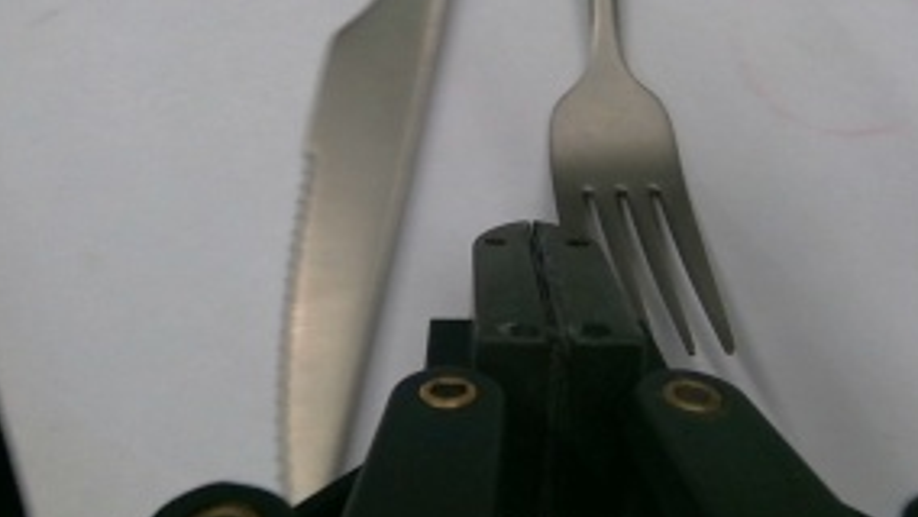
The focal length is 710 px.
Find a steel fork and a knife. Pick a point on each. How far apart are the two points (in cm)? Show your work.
Steel fork: pixel (612, 147), depth ~ 13.0 cm
Knife: pixel (379, 56), depth ~ 13.7 cm
Difference in the image plane ~ 4.8 cm
Depth difference = 13.7 - 13.0 = 0.7 cm
Total distance = sqrt(difference in the image plane**2 + depth difference**2) = sqrt(4.8**2 + 0.7**2) = 4.9 cm
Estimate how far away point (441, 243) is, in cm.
12.6
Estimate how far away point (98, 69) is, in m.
0.145
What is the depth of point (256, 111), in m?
0.139
